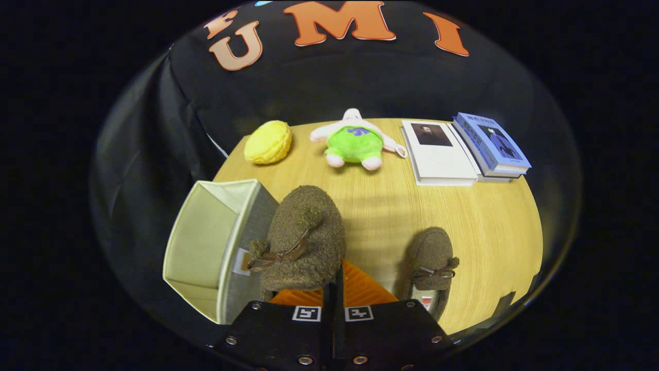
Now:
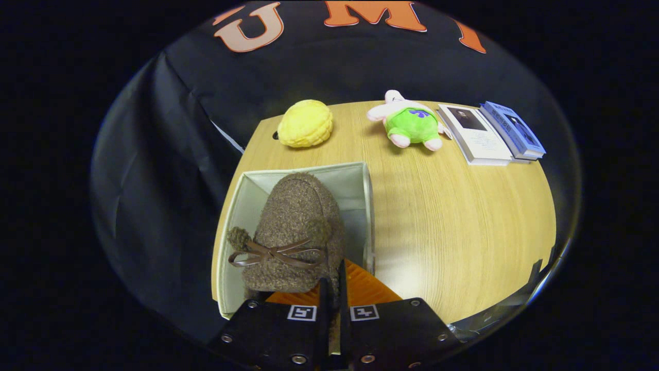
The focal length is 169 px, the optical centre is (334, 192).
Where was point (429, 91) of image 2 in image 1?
[400, 106]
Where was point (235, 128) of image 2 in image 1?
[225, 139]
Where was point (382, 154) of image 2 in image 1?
[324, 174]
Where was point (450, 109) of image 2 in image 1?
[413, 125]
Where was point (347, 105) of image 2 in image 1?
[312, 125]
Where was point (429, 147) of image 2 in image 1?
[366, 166]
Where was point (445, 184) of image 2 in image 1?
[379, 204]
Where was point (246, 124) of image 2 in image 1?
[236, 138]
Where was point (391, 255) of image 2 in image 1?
hidden
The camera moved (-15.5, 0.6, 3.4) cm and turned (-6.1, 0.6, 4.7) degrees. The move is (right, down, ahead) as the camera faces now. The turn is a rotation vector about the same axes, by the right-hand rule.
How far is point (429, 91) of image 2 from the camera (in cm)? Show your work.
In image 1: (400, 106)
Lens distortion: too large to triangulate
Estimated depth ≈ 47.4 cm
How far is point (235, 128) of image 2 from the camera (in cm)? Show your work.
In image 1: (225, 139)
Lens distortion: too large to triangulate
Estimated depth ≈ 73.4 cm
